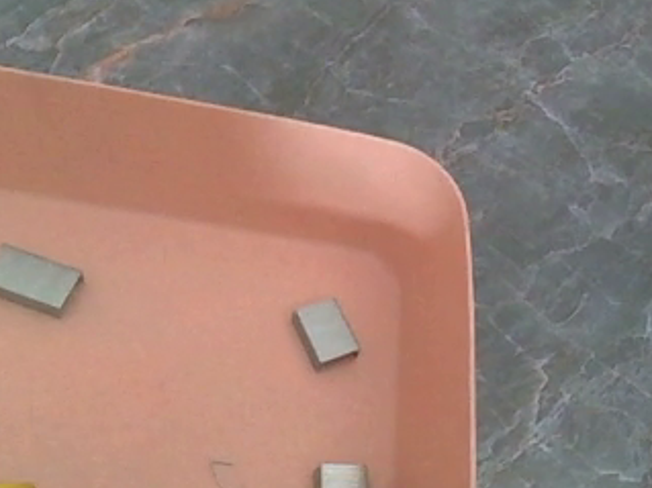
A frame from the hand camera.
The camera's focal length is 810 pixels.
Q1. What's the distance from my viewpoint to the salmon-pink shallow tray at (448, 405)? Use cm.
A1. 19.3 cm

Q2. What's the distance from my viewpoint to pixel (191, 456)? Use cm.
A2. 20.3 cm

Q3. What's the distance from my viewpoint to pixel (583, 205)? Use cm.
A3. 27.1 cm

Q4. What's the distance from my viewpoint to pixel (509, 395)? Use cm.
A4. 22.8 cm

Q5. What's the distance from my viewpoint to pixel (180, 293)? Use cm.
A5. 22.7 cm

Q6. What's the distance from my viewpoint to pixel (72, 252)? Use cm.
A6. 22.8 cm

